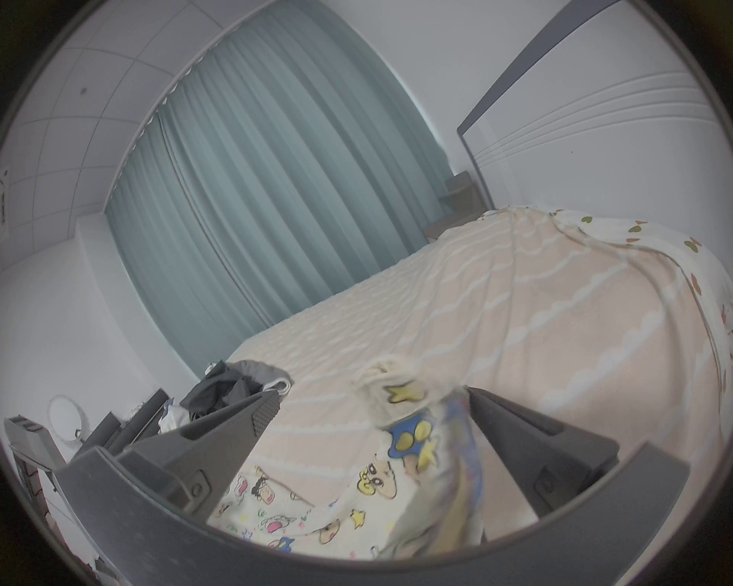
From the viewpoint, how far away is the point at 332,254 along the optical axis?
1.327 meters

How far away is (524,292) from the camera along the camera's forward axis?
0.656ft

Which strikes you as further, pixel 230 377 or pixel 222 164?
pixel 222 164

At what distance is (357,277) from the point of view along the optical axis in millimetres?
1382

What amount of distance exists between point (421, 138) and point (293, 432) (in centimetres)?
154.0

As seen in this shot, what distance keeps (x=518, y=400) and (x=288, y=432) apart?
407 mm

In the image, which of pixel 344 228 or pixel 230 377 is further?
pixel 344 228

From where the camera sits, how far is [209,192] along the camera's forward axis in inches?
45.94

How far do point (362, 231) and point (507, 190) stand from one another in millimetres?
870

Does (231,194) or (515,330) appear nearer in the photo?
(515,330)

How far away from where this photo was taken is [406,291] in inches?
23.71

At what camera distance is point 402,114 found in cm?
98.6

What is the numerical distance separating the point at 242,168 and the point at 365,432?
1.635 meters

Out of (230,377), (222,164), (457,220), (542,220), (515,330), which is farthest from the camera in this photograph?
(222,164)

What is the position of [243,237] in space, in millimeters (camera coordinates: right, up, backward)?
(-913, 416, -1297)

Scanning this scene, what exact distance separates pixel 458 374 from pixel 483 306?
0.100 m

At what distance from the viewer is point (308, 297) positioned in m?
1.455

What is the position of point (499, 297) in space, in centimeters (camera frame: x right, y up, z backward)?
(17.8, -0.6, -23.2)

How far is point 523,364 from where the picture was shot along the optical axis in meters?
0.146

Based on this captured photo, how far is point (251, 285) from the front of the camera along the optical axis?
4.689 feet

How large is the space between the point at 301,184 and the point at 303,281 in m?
0.675

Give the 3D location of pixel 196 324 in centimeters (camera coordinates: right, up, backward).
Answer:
(-176.0, -32.9, -163.7)

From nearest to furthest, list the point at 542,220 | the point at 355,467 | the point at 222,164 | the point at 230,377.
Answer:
the point at 355,467 < the point at 542,220 < the point at 230,377 < the point at 222,164
